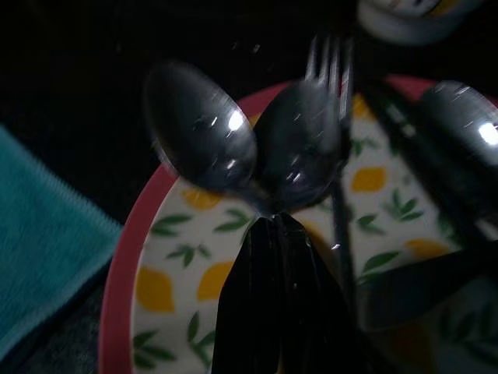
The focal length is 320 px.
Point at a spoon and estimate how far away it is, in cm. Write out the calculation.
Location: (203, 134)
Opposite edges: (182, 175), (238, 106)
Apparent size = sqrt((238 - 182)^2 + (175 - 106)^2) = 89 px
Physical size: about 3.6 cm
Distance = focal length * physical size / apparent size = 320 * 3.6 / 89 = 12.9 cm
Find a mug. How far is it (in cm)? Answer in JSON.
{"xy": [408, 22], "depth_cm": 20.4}
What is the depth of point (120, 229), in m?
0.14
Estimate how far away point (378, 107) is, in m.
0.16
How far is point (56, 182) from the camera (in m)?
0.16
